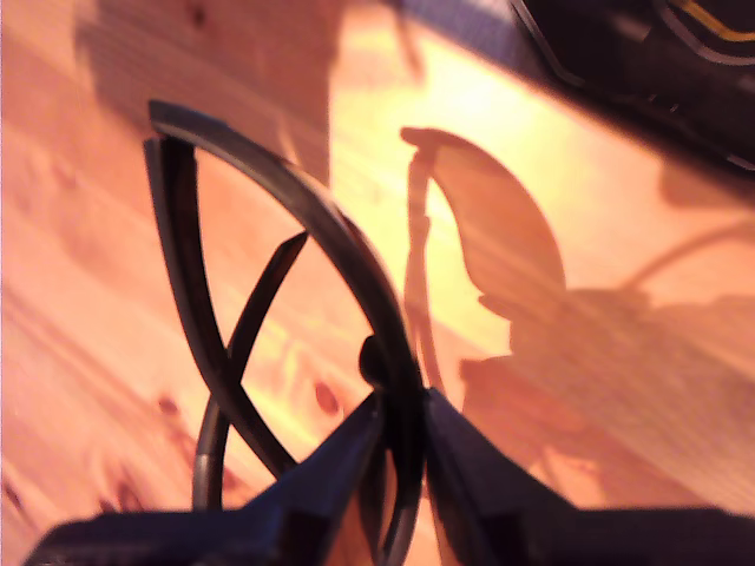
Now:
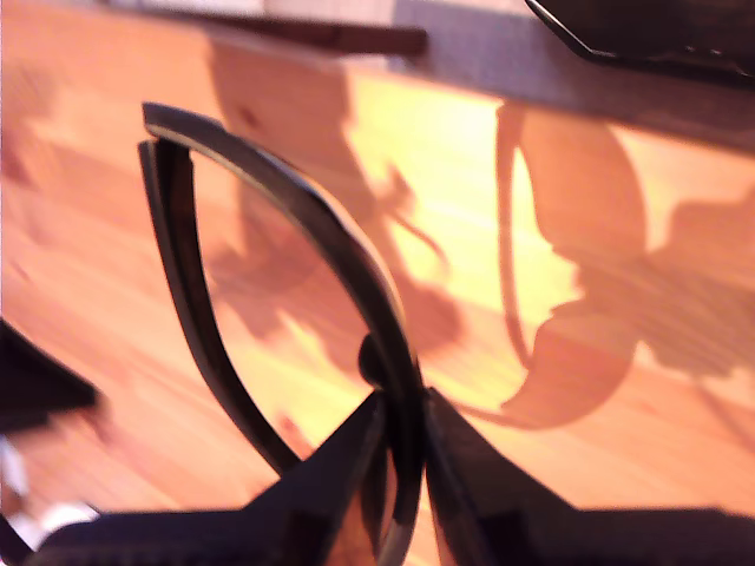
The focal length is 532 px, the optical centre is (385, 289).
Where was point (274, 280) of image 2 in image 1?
hidden
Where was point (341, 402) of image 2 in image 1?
hidden
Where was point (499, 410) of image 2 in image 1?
hidden
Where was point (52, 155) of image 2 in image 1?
out of view
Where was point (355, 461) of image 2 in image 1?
on the gripper
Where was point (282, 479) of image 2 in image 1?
on the gripper
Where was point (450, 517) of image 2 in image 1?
on the gripper
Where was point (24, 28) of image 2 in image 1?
out of view
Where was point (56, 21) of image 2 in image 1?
out of view
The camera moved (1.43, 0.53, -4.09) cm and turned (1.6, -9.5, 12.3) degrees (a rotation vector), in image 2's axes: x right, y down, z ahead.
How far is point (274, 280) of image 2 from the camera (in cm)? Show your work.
In image 1: hidden, so can't triangulate
Depth by eye ≈ 30.0 cm
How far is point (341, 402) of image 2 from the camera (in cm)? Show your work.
In image 1: hidden, so can't triangulate
Depth by eye ≈ 30.9 cm
